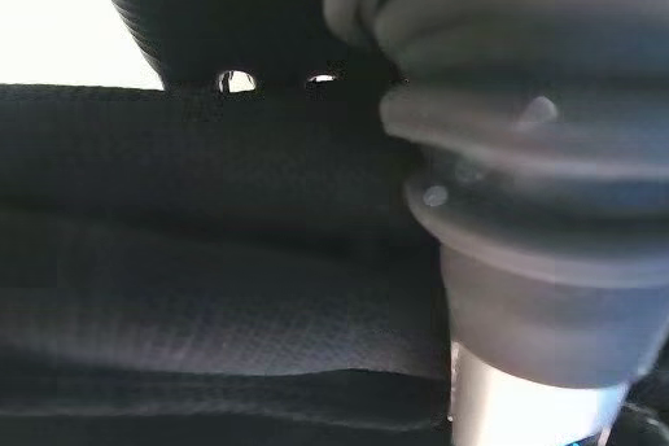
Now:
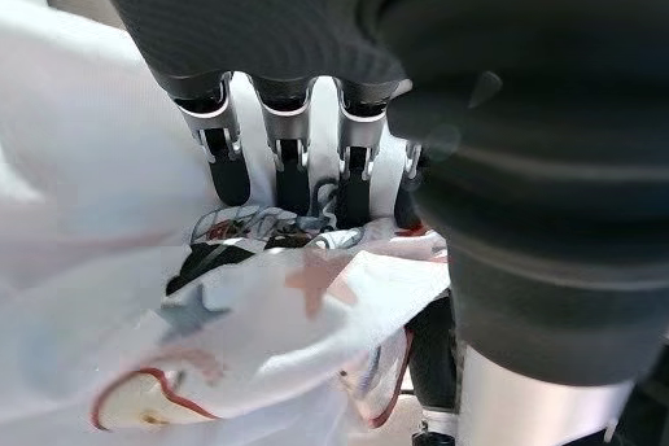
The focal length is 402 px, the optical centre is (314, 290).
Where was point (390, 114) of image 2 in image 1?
on the gripper
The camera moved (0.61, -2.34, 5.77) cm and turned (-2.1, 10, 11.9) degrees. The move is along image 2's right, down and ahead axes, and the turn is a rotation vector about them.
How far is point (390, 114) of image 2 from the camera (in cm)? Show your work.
In image 1: it moves with the camera, so can't triangulate
Estimated depth ≈ 6.2 cm
